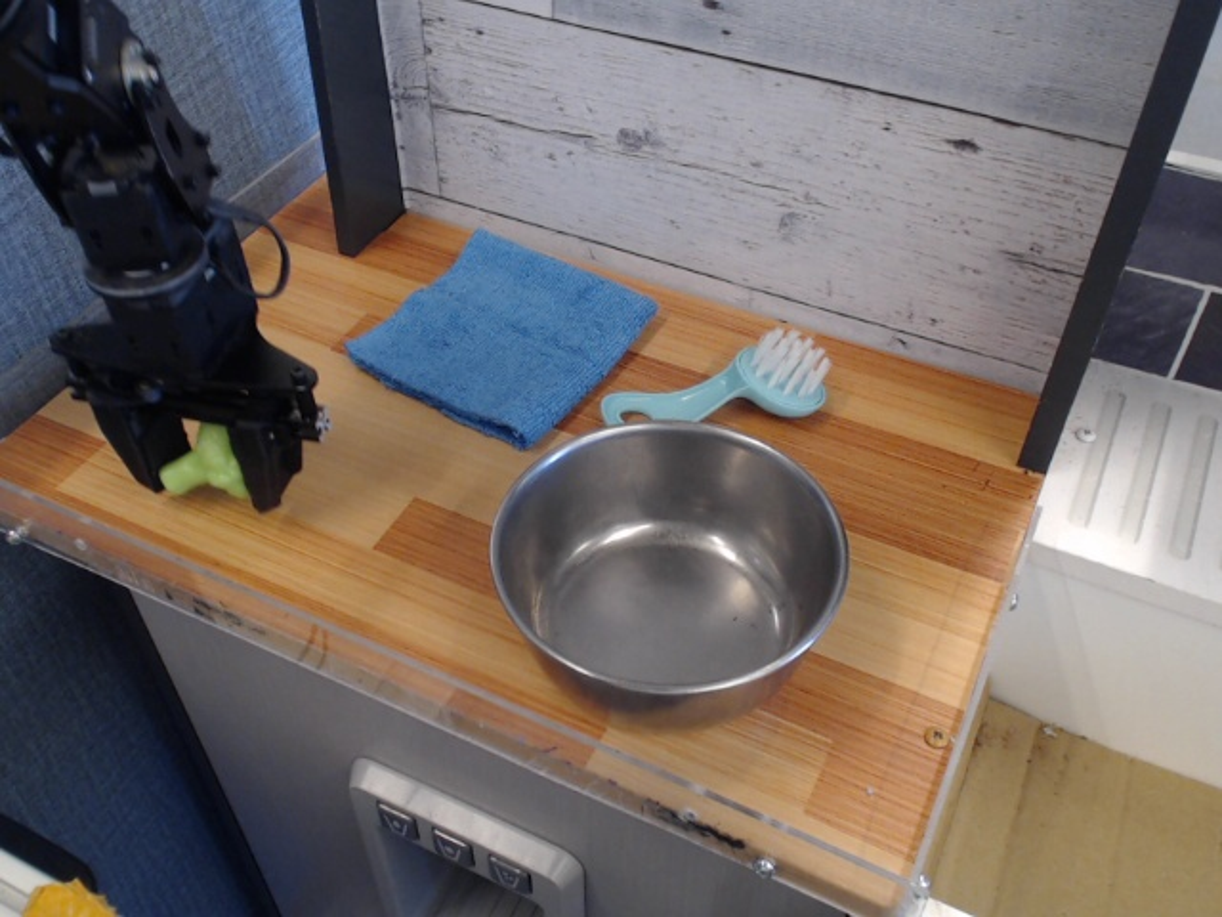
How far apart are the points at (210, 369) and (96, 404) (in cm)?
5.0
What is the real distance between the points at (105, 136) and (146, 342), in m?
0.085
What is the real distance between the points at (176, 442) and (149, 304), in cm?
9.6
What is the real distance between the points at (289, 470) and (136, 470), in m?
0.058
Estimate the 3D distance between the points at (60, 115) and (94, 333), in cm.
12.9
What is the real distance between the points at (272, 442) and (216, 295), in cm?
5.6
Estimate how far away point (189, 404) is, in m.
0.432
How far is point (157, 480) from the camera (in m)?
0.463
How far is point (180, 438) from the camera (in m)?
0.474
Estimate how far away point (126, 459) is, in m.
0.451
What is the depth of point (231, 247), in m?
0.418
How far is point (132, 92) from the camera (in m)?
0.335
